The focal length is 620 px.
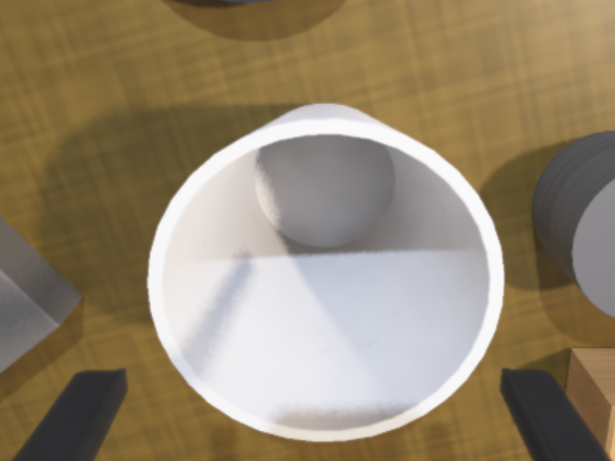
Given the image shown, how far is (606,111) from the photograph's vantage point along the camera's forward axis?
0.214 metres

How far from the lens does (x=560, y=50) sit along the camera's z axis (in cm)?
20.7

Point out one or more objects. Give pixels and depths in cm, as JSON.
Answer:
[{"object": "cup", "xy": [325, 278], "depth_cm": 21.4}]

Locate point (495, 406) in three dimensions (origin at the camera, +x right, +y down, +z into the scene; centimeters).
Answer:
(7.8, 7.2, 26.0)

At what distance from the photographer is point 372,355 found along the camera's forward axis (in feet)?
0.576

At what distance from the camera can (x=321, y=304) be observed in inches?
7.91

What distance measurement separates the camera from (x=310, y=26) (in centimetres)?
20.6

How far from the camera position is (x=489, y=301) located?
0.142m

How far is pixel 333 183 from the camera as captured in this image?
0.730 feet

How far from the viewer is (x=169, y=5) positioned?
0.673ft
